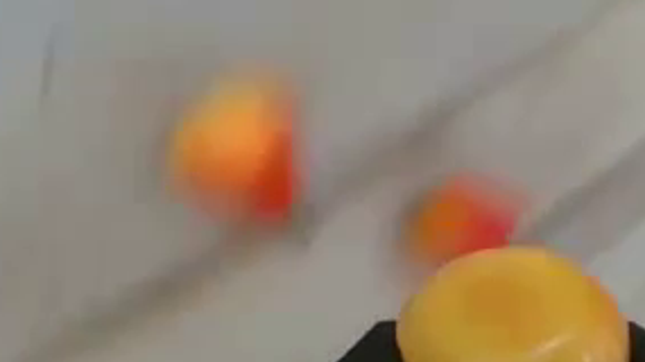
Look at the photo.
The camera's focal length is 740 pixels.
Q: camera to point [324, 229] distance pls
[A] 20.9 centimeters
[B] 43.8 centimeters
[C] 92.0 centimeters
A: A
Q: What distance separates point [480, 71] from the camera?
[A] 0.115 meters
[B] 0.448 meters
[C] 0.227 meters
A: C
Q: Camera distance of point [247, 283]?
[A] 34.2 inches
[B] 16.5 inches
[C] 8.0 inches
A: C
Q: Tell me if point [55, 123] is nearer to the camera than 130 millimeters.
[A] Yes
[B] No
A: B
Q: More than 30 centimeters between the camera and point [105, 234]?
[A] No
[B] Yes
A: A
